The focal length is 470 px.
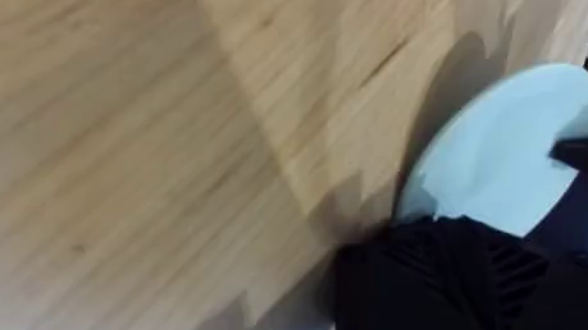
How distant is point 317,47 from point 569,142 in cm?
15.7

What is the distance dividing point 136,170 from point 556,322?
0.121 metres

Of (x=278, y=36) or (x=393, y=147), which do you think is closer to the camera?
(x=278, y=36)

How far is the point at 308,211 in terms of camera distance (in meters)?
0.127

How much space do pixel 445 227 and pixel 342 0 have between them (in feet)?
0.319

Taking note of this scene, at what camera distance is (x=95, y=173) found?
7.0 centimetres

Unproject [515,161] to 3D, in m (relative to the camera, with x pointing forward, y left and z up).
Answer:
(0.194, -0.095, 0.001)

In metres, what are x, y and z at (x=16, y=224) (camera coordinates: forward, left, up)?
(0.063, 0.036, -0.008)

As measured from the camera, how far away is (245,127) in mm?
95

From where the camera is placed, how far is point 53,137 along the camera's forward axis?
63 mm

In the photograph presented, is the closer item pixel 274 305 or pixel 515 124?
pixel 274 305

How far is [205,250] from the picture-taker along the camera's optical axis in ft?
0.313

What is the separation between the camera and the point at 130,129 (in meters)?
0.073

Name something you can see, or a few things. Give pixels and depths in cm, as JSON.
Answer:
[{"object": "blue plate", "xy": [501, 149], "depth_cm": 18.8}]

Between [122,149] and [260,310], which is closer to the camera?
[122,149]

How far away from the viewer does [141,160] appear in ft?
0.249

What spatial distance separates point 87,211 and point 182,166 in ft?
0.060

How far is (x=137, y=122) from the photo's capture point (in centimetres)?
7.3
